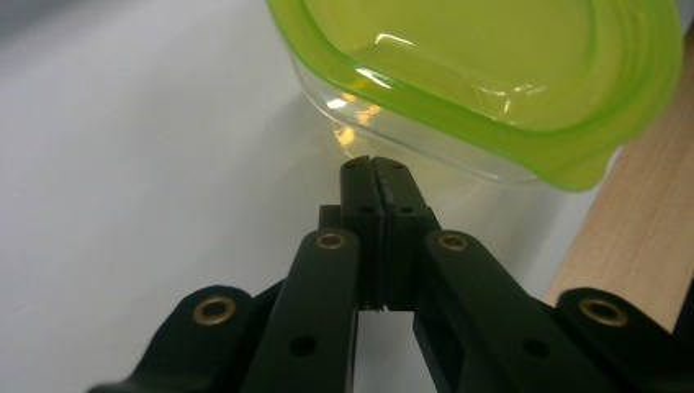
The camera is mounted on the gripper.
Give me the range from the camera to the point at column 488, row 325. Measure in millimetres. Approximately 55 millimetres.
What is the depth separation between the point at column 374, row 180 and the point at column 396, row 59, the farther of the two? Measure in millimetres. Approximately 50 millimetres.
Where along the depth axis is the point at column 303, row 54, counting from the camera? Measure in millimetres. Approximately 137 millimetres.
Find the distance between the point at column 396, row 59 and the point at column 303, row 54. Measure in millimetres. Approximately 44 millimetres.
Roughly how far is the point at column 77, row 53 from the point at column 513, row 48 in the actual scene? Measure in millimetres. Approximately 189 millimetres.
If I'm looking through this camera, how far away is the point at column 513, row 48? Measure in millimetres. Approximately 174 millimetres.
